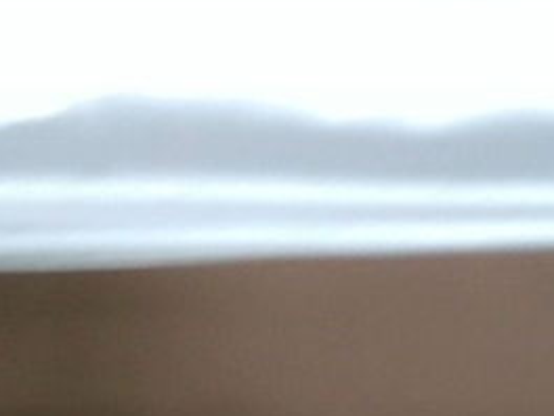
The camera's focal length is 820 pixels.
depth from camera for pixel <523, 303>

0.319 m

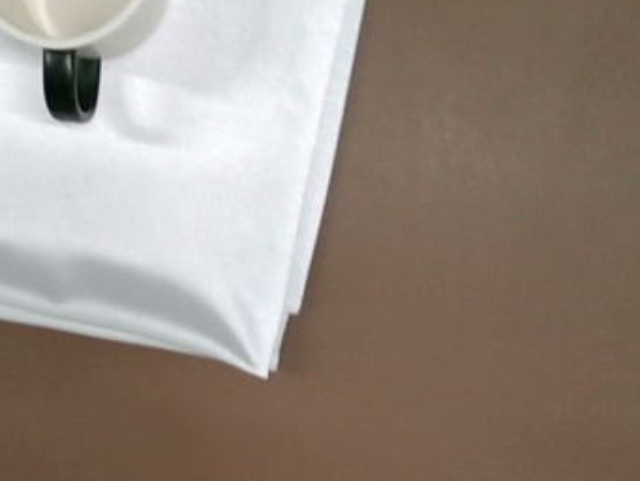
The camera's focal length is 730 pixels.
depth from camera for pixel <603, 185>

0.450 m

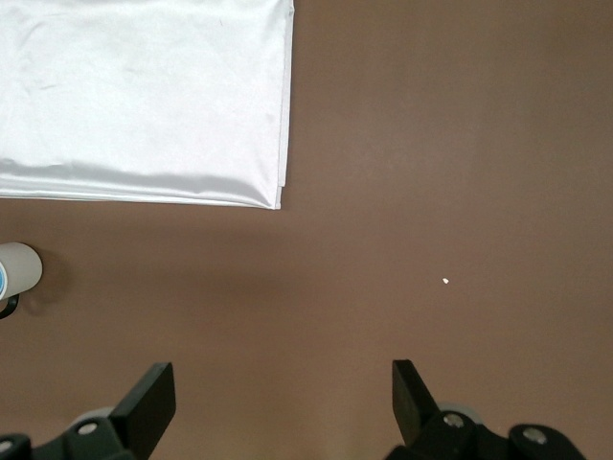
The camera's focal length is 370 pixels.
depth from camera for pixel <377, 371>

0.654 m

